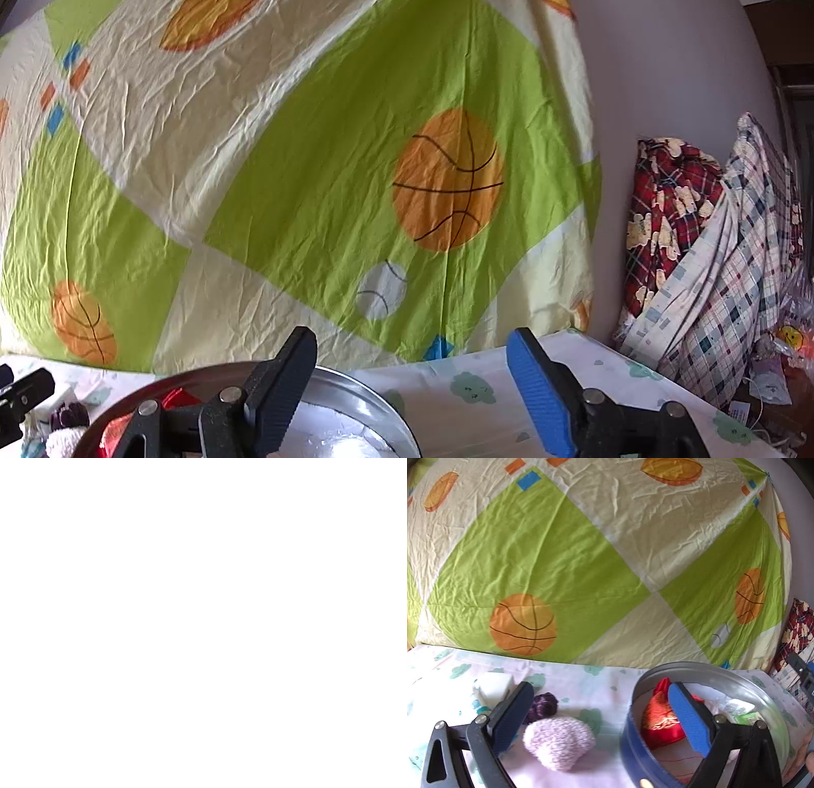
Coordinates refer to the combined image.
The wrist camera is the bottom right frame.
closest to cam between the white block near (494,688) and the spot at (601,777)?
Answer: The spot at (601,777), I think.
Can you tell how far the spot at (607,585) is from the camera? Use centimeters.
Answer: Roughly 29.0 centimeters from the viewpoint.
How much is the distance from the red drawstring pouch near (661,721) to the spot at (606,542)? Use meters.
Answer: The distance is about 0.267 meters.
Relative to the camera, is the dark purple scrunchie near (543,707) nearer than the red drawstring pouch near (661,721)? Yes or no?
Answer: no
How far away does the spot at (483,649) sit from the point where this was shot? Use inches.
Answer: Roughly 12.4 inches.
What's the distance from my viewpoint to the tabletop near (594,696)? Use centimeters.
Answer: Its depth is about 26.8 centimeters.
